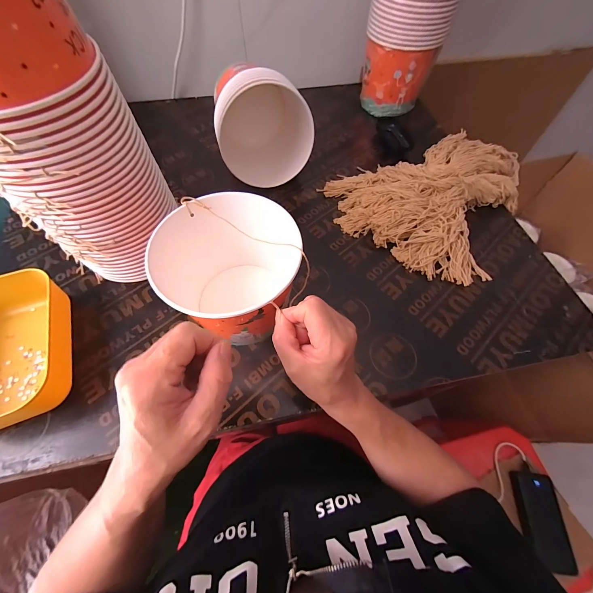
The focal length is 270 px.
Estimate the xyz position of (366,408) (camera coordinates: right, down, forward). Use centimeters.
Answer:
(7.2, 11.7, 27.6)

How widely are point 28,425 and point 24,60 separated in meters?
0.374

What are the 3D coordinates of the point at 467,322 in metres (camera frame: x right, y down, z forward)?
(0.250, 0.038, 0.389)

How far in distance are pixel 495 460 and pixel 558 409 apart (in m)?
0.181

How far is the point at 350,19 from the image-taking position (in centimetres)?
61.2

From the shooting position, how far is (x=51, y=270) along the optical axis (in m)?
0.430

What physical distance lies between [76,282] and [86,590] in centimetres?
37.6

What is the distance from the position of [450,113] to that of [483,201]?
3.873 ft

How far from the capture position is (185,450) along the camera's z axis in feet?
0.580

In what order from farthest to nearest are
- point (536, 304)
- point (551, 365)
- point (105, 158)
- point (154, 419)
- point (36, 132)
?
point (551, 365)
point (536, 304)
point (105, 158)
point (36, 132)
point (154, 419)

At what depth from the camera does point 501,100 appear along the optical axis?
3.663 ft

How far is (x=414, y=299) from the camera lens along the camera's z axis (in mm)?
410

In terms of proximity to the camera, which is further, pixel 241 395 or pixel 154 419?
pixel 241 395

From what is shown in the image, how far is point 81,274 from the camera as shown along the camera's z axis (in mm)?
418

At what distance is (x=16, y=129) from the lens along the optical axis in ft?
0.714

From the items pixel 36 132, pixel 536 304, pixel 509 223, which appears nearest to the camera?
pixel 36 132

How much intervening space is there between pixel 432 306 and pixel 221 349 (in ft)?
1.096

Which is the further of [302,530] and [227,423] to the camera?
[227,423]

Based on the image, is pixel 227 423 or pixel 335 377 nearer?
pixel 335 377

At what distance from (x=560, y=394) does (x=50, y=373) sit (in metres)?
0.892

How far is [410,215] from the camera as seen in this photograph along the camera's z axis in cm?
44.1

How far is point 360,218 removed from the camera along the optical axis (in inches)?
18.55

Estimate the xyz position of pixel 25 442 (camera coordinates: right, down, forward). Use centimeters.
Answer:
(-31.8, 17.2, 31.2)
